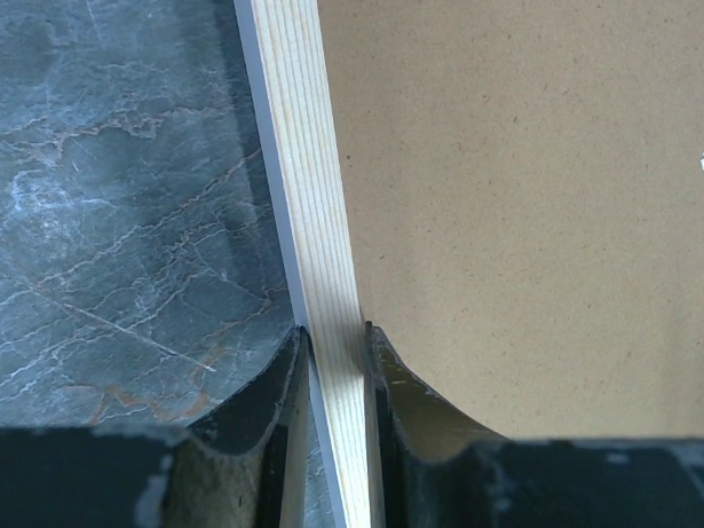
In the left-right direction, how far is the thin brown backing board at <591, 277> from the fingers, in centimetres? 9.5 cm right
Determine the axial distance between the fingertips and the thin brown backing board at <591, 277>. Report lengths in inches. approximately 1.4 in
